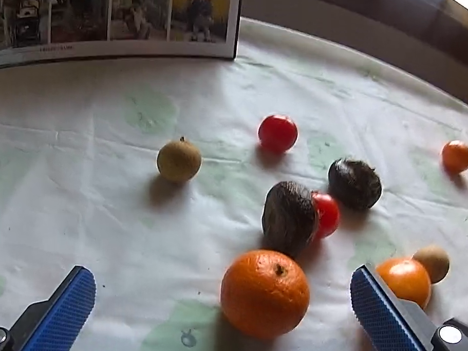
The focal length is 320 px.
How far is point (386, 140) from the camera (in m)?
0.295
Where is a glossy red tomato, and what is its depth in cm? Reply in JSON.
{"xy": [276, 132], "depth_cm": 22.8}
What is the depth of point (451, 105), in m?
0.460
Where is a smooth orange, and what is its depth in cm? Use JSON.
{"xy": [265, 290], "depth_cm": 11.9}
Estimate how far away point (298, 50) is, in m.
0.418
